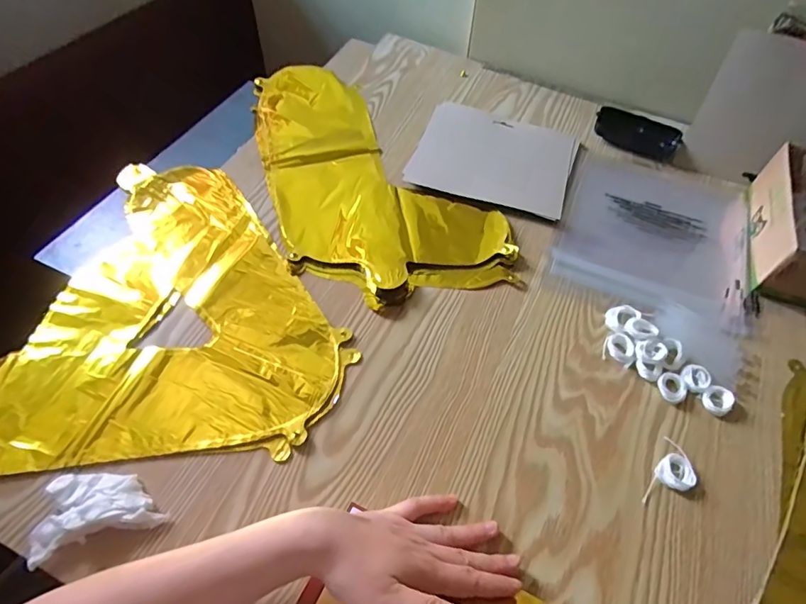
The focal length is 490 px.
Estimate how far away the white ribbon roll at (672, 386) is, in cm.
45.4
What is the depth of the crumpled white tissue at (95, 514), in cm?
36.8
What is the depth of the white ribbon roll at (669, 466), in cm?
40.6
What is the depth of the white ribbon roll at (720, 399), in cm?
44.6
